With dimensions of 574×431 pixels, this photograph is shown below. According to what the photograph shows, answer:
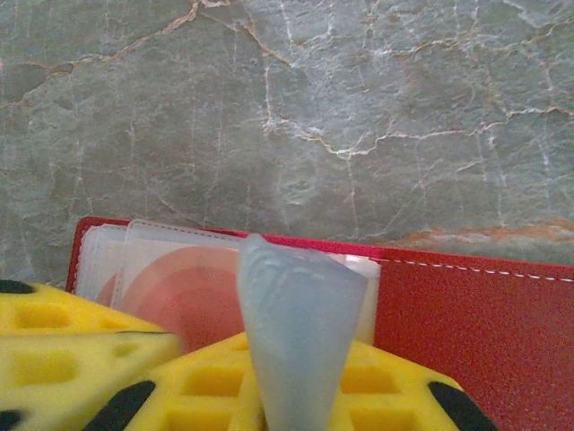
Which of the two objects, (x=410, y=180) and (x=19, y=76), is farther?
(x=19, y=76)

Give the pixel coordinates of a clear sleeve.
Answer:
(296, 287)

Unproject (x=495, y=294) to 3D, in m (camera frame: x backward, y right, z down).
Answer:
(-0.086, 0.051, 0.020)

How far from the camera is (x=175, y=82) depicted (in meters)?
0.12

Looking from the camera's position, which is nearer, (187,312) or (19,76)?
(187,312)

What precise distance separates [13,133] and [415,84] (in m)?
0.15

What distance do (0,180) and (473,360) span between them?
0.569 feet

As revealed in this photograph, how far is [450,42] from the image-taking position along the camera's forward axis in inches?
3.91

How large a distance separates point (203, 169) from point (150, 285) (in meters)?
0.04

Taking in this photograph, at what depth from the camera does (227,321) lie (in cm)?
9.6

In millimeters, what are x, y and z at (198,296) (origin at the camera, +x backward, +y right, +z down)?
(-99, -26, 24)

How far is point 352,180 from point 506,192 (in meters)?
0.04

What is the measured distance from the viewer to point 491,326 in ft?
0.28

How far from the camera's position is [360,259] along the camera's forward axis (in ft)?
0.31

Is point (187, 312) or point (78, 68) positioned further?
point (78, 68)

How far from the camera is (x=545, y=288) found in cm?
8.4

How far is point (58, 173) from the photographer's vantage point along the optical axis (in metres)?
0.13

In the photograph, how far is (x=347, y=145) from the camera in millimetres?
104
